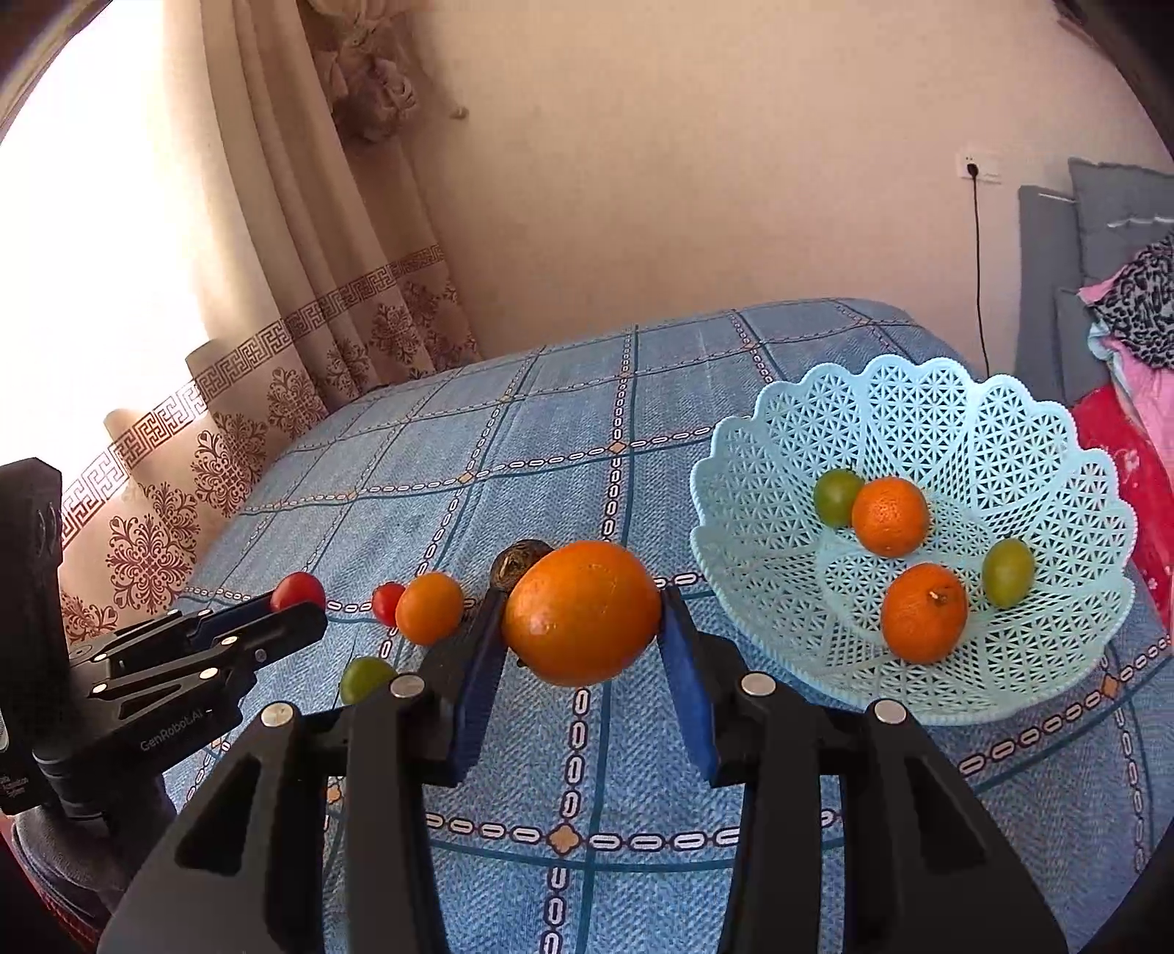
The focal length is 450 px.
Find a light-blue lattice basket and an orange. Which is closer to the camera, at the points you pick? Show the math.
Light-blue lattice basket: at (764, 561), depth ≈ 19.1 cm
Orange: at (580, 617), depth ≈ 10.3 cm
Depths: 10.3 < 19.1
Closer to the camera: orange
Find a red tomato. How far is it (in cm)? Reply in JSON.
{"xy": [299, 588], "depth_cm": 17.0}
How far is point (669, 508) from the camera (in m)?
0.269
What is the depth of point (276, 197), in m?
0.528
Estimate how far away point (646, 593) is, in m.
0.110
